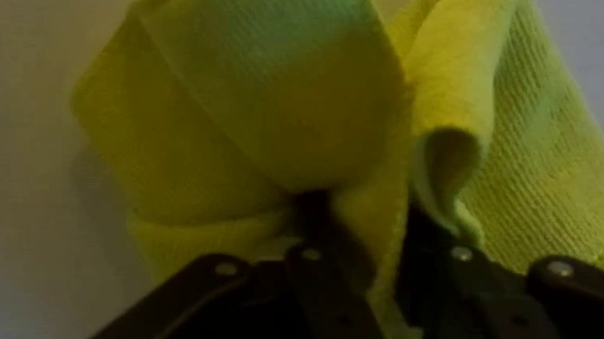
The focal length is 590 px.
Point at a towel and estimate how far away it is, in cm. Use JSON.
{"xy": [261, 98], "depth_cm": 14.1}
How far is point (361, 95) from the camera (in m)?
0.140
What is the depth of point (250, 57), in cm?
13.6
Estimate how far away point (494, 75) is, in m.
0.162
